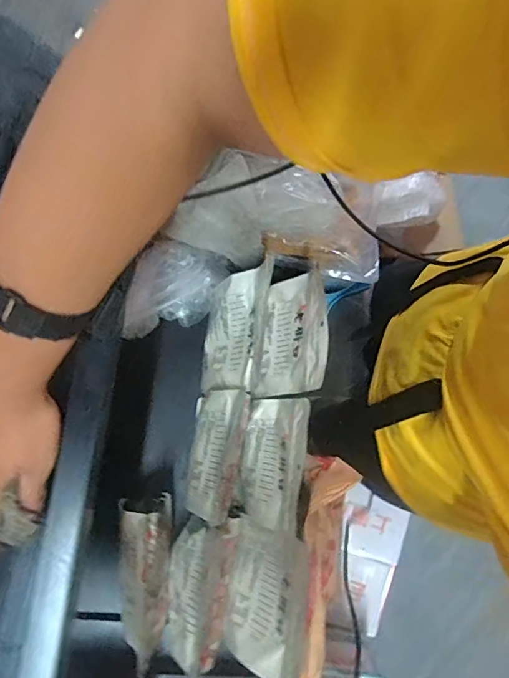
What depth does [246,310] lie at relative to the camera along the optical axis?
649 mm

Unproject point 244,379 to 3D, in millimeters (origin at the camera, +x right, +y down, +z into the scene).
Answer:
(-13, 54, 616)

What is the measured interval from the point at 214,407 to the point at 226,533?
0.565ft

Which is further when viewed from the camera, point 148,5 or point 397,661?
point 397,661

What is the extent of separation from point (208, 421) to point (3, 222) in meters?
0.455

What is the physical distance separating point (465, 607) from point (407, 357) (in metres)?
1.006

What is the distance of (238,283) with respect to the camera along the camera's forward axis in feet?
2.165

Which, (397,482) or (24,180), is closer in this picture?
(24,180)

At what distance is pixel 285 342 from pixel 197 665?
413 mm

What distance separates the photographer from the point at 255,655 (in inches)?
22.91

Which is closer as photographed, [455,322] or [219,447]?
[455,322]

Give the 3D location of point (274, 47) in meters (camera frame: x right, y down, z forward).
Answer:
(0.007, -0.107, 0.172)

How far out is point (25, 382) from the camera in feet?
1.011

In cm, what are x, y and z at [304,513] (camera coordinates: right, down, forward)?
(6.1, 21.2, 56.7)

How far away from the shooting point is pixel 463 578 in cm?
117.4

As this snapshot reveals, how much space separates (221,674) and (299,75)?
783 millimetres

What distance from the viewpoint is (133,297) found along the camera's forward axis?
0.631 metres

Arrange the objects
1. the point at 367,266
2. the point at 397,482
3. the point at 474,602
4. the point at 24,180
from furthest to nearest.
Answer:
the point at 474,602 > the point at 367,266 > the point at 397,482 > the point at 24,180

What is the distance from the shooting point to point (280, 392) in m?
0.644

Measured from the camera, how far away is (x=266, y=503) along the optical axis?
0.628 m

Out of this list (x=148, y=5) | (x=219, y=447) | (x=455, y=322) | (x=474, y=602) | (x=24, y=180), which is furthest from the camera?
(x=474, y=602)

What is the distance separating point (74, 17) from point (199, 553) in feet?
2.074

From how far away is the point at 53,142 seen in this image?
0.240 m
